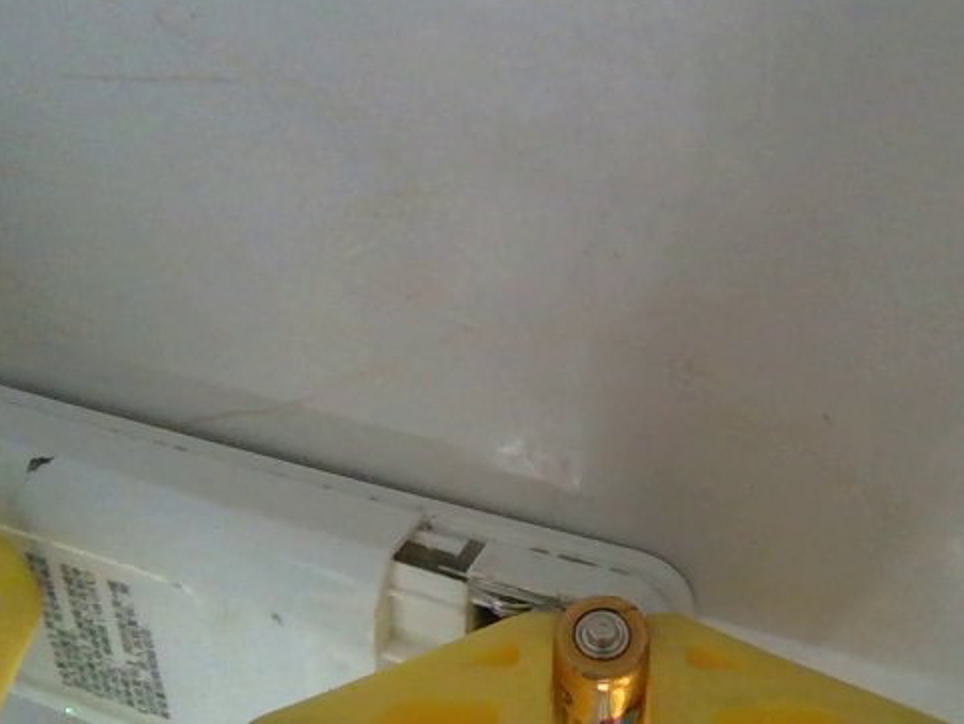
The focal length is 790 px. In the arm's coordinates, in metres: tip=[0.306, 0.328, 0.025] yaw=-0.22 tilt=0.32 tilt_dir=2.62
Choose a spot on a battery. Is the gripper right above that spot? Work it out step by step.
Battery: pixel (601, 641)
Going straight down, the gripper lands at: (605, 653)
Gap right in the picture ≈ 0.002 m
Gap up in the picture ≈ 0.012 m
Picture right, in the arm's axes = (cos(yaw), sin(yaw)) = (cos(-0.22), sin(-0.22)) = (0.976, -0.218)
Picture up, in the arm's axes = (-sin(yaw), cos(yaw)) = (0.218, 0.976)
Move = gap right · picture right + gap up · picture up = 0.002 · (0.976, -0.218) + 0.012 · (0.218, 0.976) = (0.005, 0.011) m
Target = tip + move = (0.306, 0.328) + (0.005, 0.011) = (0.311, 0.339) m
Length of the move = √(0.005² + 0.011²) = 0.012 m
Lined up (within 0.02 m)? 0.012 < 0.02, so yes
